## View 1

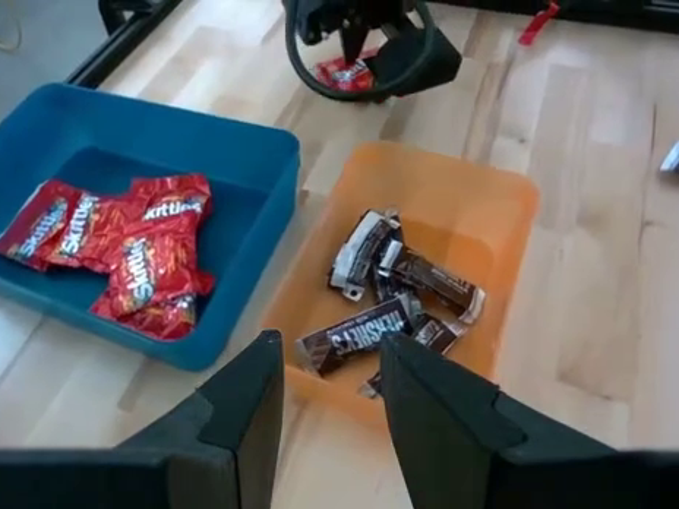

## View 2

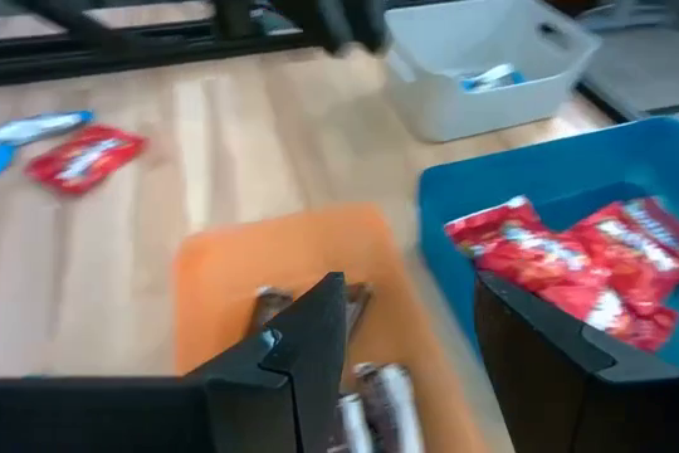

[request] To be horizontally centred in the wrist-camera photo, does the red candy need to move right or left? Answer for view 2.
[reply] Right.
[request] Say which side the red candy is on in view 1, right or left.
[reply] Left.
